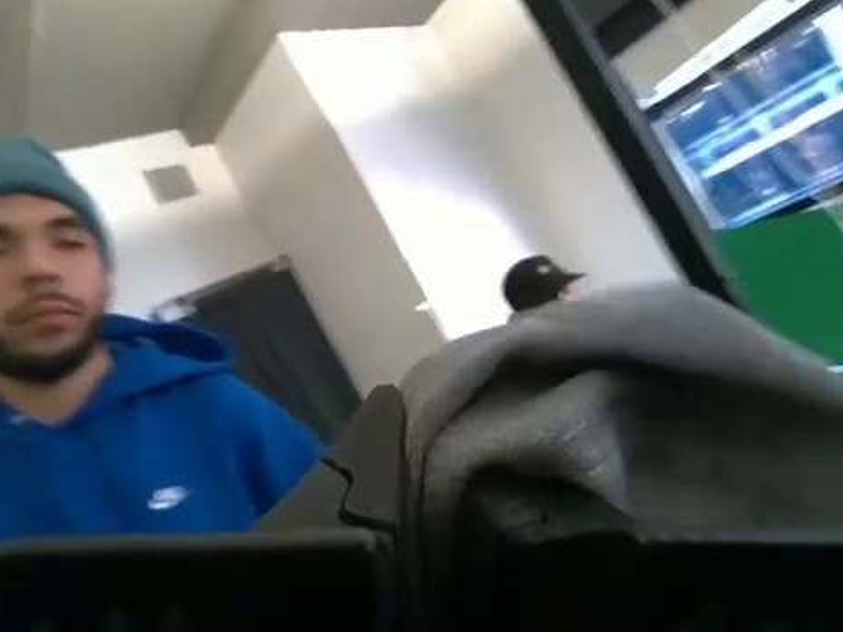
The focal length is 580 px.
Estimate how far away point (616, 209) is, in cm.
312.8
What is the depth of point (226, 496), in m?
0.691
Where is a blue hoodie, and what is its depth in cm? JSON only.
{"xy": [181, 452], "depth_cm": 69.5}
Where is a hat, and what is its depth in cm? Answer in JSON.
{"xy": [537, 279], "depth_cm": 161.3}
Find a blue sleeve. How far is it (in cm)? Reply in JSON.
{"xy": [281, 451], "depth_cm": 74.7}
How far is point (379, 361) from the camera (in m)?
3.462
